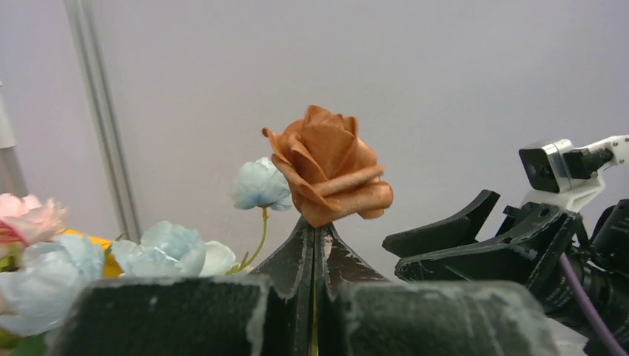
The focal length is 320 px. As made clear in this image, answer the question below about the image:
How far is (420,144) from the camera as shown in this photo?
58.7cm

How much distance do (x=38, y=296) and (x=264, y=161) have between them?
0.172 metres

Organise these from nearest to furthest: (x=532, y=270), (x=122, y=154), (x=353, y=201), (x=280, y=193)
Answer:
(x=353, y=201) → (x=532, y=270) → (x=280, y=193) → (x=122, y=154)

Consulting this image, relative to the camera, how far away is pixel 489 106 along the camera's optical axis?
558mm

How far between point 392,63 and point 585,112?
34.3 cm

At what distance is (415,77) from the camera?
1.831 feet

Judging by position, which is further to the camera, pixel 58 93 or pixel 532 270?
pixel 58 93

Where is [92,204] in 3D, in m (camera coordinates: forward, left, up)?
(0.593, 0.424, -0.047)

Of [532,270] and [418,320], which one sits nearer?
[418,320]

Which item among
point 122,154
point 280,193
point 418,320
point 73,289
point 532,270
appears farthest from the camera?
point 122,154

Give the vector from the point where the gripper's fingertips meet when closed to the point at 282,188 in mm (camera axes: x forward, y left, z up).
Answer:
(132, 30, 10)

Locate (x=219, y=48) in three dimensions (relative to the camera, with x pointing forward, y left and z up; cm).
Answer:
(57.4, 17.9, 23.5)

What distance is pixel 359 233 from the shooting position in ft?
2.106

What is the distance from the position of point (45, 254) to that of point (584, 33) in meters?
0.727

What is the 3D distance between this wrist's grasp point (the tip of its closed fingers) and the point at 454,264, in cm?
14.0

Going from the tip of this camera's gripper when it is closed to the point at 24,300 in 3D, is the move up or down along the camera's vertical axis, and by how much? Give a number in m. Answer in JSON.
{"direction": "down", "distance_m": 0.041}

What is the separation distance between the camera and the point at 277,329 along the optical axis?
0.044 m

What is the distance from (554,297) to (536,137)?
1.361ft

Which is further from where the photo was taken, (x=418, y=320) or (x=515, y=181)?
(x=515, y=181)

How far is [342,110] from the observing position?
58.6 centimetres

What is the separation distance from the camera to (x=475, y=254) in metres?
0.231

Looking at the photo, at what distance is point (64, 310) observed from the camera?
16.5 centimetres

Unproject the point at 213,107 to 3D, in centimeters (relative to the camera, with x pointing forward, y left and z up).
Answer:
(60.6, 20.1, 13.4)

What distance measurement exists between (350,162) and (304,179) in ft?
0.063

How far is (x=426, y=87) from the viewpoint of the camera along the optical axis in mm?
561

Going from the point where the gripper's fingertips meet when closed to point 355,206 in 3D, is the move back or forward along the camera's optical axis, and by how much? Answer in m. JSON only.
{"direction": "back", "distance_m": 0.031}

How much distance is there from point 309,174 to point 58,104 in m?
0.615
